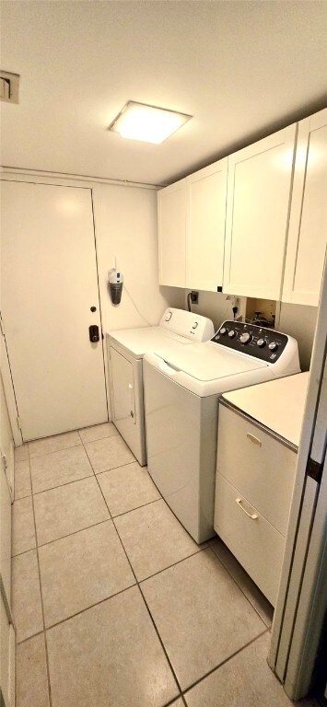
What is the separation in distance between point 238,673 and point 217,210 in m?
2.19

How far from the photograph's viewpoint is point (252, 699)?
1.03m

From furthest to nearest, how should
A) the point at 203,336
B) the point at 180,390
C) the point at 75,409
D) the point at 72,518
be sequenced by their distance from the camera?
the point at 75,409, the point at 203,336, the point at 72,518, the point at 180,390

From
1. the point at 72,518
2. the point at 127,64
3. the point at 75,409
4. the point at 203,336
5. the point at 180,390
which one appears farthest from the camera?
the point at 75,409

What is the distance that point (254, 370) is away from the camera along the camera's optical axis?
153 centimetres

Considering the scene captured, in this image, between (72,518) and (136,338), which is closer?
(72,518)

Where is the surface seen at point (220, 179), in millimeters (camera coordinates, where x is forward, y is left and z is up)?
(1739, -337, 1030)

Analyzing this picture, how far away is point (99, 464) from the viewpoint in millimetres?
2299

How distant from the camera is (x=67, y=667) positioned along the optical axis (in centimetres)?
114

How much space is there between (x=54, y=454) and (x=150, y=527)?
110 centimetres

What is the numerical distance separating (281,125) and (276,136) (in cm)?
22

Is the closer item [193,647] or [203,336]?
[193,647]

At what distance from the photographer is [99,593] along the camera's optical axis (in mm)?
1396

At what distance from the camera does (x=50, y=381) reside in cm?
254

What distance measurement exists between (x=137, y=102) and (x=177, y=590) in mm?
2207

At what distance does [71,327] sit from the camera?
2.53 m

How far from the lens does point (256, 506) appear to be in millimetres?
1225

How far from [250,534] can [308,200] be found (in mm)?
1476

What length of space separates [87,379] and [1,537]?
1.48m

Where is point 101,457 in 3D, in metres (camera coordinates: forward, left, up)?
(2.38, 0.50, -0.84)

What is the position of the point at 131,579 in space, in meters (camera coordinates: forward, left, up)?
(1.45, 0.16, -1.11)

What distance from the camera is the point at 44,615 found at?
1.31m

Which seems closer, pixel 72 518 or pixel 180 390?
pixel 180 390
